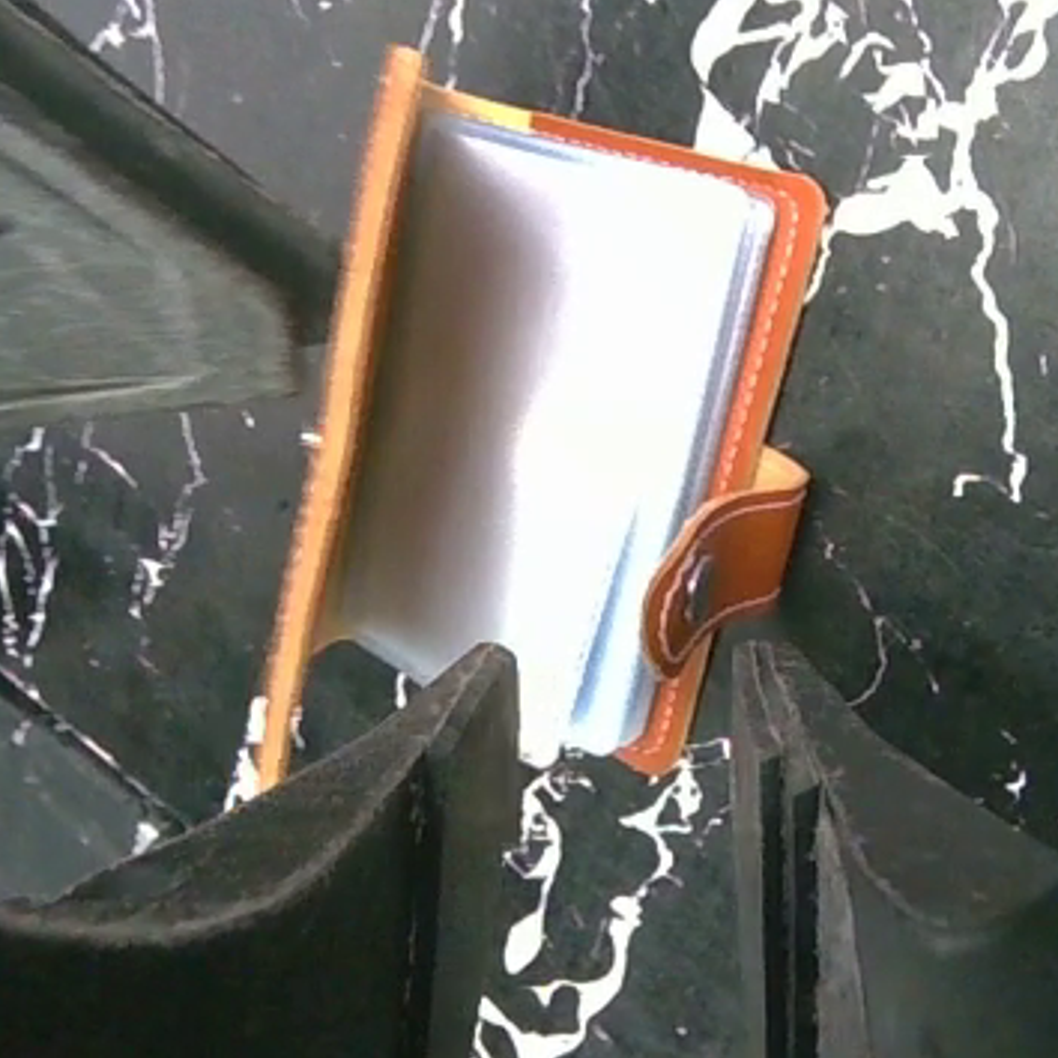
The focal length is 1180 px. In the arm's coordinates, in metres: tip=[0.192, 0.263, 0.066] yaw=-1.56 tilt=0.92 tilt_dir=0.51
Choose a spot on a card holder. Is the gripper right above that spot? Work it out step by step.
Card holder: at (721, 572)
Spot straight below the gripper: (784, 607)
Error right in the image ~ -0.004 m
Error up in the image ~ 0.007 m
Image right, in the arm's axes = (cos(yaw), sin(yaw)) = (cos(-1.56), sin(-1.56)) = (0.011, -1.000)
Image up, in the arm's axes = (-sin(yaw), cos(yaw)) = (1.000, 0.011)
Move = error right * image right + error up * image up = -0.004 * (0.011, -1.000) + 0.007 * (1.000, 0.011) = (0.007, 0.004) m
Goal = tip + move = (0.192, 0.263) + (0.007, 0.004) = (0.199, 0.267) m
Distance to move = sqrt(0.007**2 + 0.004**2) = 0.008 m
Lined up (within 0.02 m)? 0.008 < 0.02, so yes
